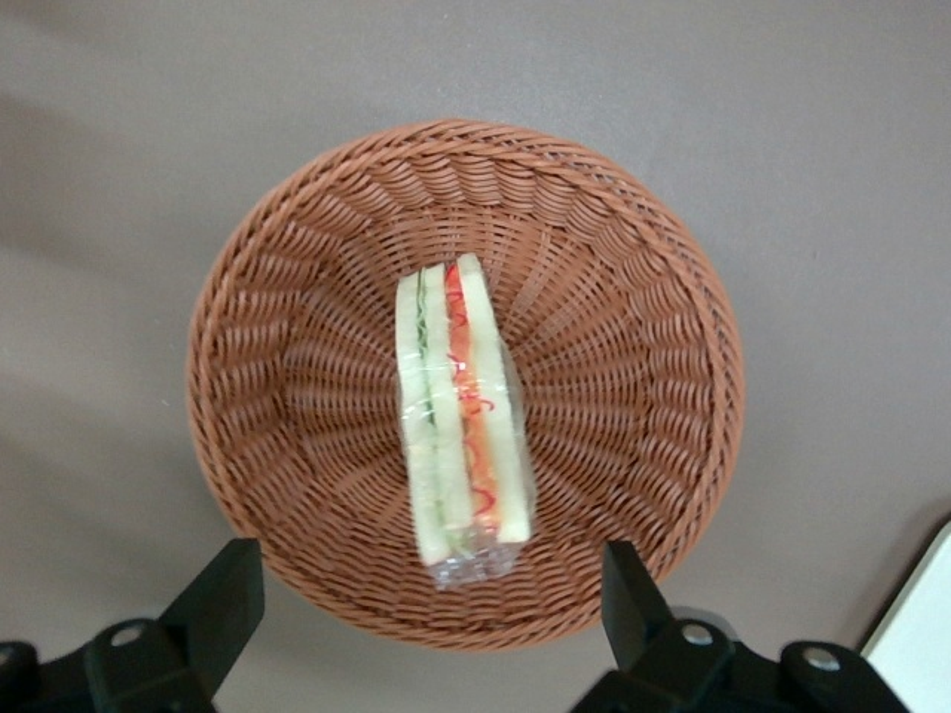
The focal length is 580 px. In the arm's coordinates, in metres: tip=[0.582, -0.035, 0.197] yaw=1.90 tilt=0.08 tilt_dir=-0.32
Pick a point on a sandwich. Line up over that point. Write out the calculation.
Sandwich: pixel (462, 418)
Going straight down, the gripper lands at: (460, 437)
Offset right in the image ~ 0.000 m
Offset up in the image ~ 0.007 m
Image right, in the arm's axes = (cos(yaw), sin(yaw)) = (cos(1.90), sin(1.90)) = (-0.323, 0.946)
Image up, in the arm's axes = (-sin(yaw), cos(yaw)) = (-0.946, -0.323)
Move = offset right * image right + offset up * image up = 0.000 * (-0.323, 0.946) + 0.007 * (-0.946, -0.323) = (-0.007, -0.002) m
Goal = tip + move = (0.582, -0.035) + (-0.007, -0.002) = (0.575, -0.037) m
Length of the move = sqrt((-0.007)**2 + (-0.002)**2) = 0.007 m
Lined up to begin with (within 0.02 m)? 0.007 < 0.02, so yes
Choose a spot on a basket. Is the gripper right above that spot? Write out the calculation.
Basket: pixel (297, 297)
Going straight down, the gripper lands at: (460, 437)
Offset right in the image ~ -0.100 m
Offset up in the image ~ 0.051 m
Image right, in the arm's axes = (cos(yaw), sin(yaw)) = (cos(1.90), sin(1.90)) = (-0.323, 0.946)
Image up, in the arm's axes = (-sin(yaw), cos(yaw)) = (-0.946, -0.323)
Move = offset right * image right + offset up * image up = -0.100 * (-0.323, 0.946) + 0.051 * (-0.946, -0.323) = (-0.016, -0.111) m
Goal = tip + move = (0.582, -0.035) + (-0.016, -0.111) = (0.566, -0.146) m
Length of the move = sqrt((-0.016)**2 + (-0.111)**2) = 0.112 m
Lined up (within 0.02 m)? 0.112 >= 0.02, so no
